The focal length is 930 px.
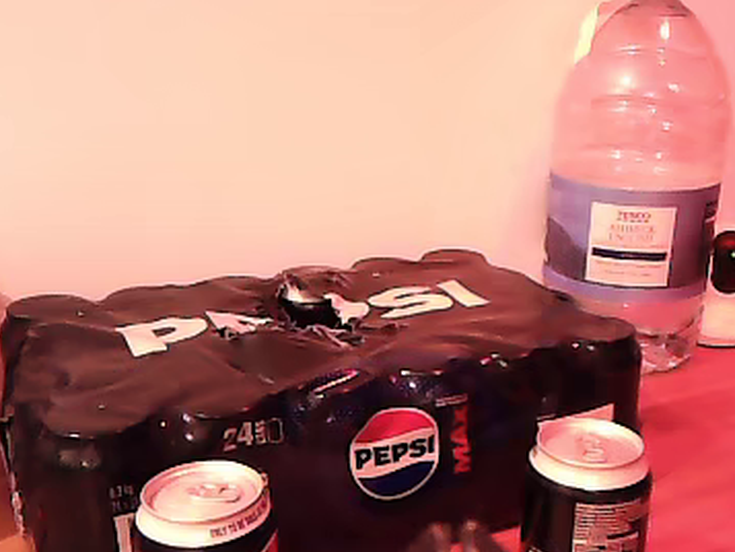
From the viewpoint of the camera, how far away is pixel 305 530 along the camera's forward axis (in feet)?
1.617

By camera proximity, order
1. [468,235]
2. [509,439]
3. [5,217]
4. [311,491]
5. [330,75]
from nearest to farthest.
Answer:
[311,491] → [509,439] → [5,217] → [330,75] → [468,235]

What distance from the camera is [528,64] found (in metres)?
0.784

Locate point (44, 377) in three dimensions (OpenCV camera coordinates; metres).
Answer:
(-0.169, 0.054, 0.499)

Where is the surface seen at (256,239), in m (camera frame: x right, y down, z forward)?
(-0.087, -0.028, 0.740)

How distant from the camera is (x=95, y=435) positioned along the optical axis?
435mm

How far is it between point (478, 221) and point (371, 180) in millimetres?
105

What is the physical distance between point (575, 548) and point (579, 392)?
14.3cm

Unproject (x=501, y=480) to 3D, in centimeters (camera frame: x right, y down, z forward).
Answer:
(7.8, 12.0, 53.6)

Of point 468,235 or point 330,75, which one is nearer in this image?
point 330,75

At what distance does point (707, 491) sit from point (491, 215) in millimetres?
296

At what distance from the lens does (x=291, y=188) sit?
74.0 centimetres

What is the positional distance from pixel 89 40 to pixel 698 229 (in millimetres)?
483

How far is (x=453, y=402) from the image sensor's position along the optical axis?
0.509m

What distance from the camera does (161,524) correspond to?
375 millimetres

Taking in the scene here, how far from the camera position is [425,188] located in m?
0.778

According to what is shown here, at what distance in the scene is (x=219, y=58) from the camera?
2.296 ft

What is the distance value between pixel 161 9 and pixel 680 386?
534 mm

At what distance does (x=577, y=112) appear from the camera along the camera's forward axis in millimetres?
771

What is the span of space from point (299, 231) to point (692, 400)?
371 millimetres

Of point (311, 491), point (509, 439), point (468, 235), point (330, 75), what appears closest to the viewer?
point (311, 491)

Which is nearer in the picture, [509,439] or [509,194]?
[509,439]

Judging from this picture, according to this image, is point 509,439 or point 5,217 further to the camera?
point 5,217
